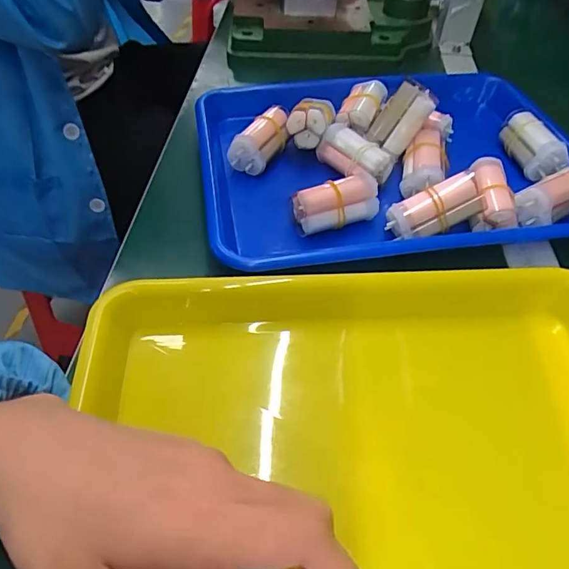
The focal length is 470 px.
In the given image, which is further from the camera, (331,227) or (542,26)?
(542,26)

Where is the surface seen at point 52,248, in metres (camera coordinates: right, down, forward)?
(-0.358, -0.055, 0.709)

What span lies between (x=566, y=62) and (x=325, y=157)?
117.2cm

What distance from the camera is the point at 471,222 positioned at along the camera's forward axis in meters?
0.356

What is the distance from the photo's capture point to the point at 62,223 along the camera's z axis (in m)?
0.669

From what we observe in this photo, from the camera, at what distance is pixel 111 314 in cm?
29.9

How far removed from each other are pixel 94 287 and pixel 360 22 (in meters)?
0.586

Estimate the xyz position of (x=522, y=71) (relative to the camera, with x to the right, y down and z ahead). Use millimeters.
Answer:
(636, -569, 1269)

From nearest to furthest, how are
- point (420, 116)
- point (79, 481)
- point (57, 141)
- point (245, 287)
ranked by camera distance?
point (79, 481) → point (245, 287) → point (420, 116) → point (57, 141)

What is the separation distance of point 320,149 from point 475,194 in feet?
0.447

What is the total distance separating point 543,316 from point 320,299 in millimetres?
147

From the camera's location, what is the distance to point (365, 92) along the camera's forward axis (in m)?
0.454

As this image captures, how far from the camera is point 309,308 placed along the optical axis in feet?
1.053

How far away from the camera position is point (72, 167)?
625mm

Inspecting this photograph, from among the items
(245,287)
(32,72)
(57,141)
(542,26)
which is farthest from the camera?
(542,26)

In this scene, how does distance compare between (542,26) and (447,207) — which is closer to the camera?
(447,207)

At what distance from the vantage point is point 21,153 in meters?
0.601

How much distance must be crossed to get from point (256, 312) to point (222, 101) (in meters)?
0.268

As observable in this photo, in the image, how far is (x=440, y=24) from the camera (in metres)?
0.606

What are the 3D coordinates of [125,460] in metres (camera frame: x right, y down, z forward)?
(-0.065, 0.072, 0.190)

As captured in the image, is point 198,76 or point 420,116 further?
point 198,76

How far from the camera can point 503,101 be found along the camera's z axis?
0.510m

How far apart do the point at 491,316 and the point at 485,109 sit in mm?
289
